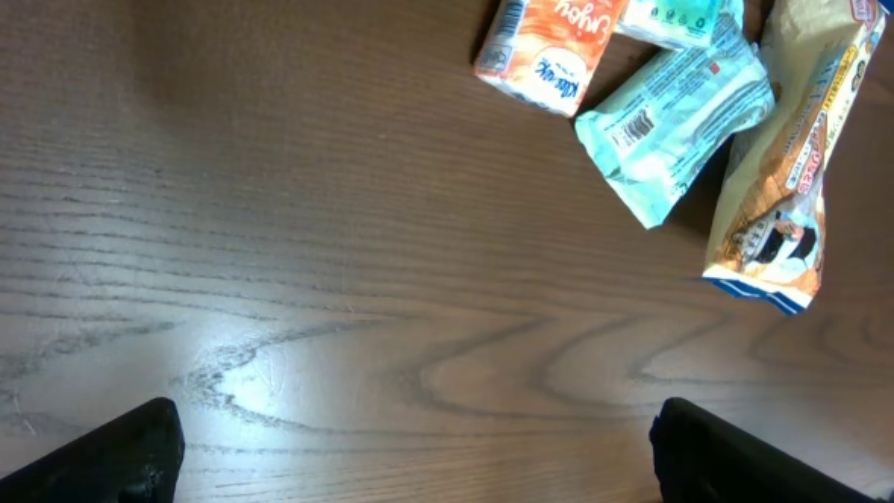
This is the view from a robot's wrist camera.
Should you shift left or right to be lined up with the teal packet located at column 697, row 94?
Right.
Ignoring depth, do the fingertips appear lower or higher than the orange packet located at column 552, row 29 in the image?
Lower.
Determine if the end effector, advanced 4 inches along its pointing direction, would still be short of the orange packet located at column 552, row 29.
Yep.
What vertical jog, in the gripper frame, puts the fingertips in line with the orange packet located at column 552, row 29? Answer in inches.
Up: 2.6 inches.
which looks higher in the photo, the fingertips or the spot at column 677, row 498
The fingertips.
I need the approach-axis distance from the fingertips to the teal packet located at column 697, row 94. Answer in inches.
About 8.2 inches.
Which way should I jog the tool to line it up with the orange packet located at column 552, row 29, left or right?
Right.
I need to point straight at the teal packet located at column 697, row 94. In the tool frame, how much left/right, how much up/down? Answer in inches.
Right: 6.1 inches / up: 1.3 inches.
